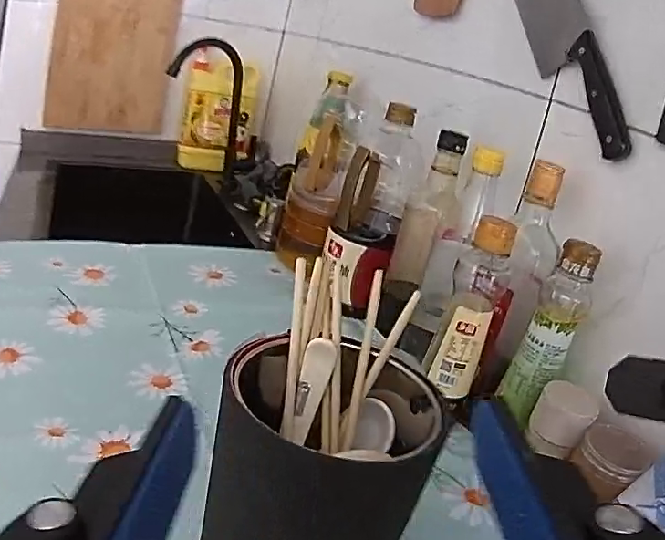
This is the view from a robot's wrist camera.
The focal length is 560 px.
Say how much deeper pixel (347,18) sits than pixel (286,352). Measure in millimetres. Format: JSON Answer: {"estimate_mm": 599}
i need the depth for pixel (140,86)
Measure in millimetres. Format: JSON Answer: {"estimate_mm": 1056}
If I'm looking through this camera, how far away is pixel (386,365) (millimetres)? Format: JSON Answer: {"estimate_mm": 294}
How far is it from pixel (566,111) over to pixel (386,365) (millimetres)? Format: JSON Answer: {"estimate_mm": 344}
